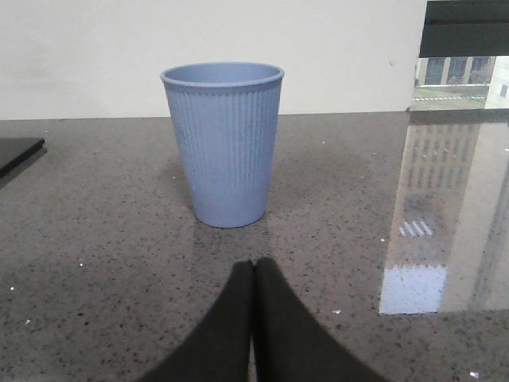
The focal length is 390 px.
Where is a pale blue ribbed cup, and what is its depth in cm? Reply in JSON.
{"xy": [223, 103], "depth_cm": 23.4}
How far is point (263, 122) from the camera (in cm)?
25.2
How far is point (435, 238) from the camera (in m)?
0.275
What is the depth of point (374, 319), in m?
0.206
